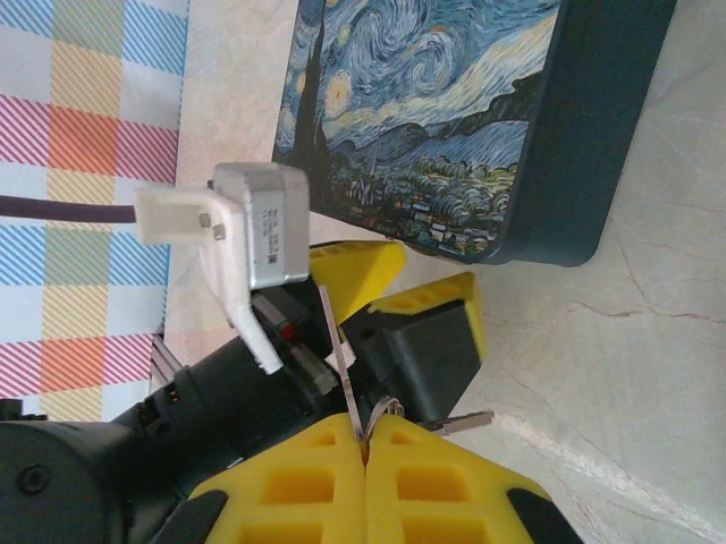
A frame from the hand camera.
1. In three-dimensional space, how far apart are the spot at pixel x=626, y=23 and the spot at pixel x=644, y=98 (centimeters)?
3.8cm
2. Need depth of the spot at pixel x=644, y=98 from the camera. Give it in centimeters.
18.1cm
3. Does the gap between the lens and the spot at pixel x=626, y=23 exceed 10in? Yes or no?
No
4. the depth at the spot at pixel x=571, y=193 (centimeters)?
16.4cm
